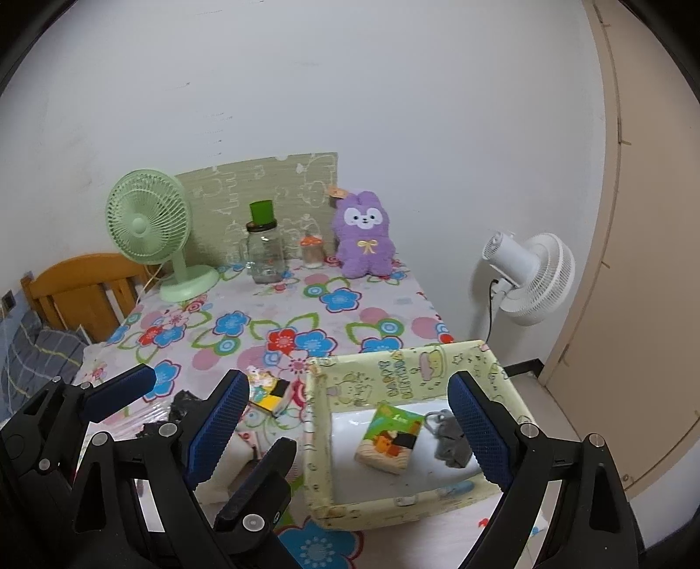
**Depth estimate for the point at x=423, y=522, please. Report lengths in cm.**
It's roughly 18.8 cm from the lens.

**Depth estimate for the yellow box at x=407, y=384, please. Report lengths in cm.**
It's roughly 28.4 cm from the lens.

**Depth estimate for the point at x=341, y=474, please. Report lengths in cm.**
It's roughly 23.8 cm from the lens.

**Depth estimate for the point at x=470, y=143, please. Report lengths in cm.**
It's roughly 61.1 cm from the lens.

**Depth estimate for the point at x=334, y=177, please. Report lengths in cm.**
It's roughly 63.9 cm from the lens.

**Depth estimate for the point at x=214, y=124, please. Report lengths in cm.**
It's roughly 51.5 cm from the lens.

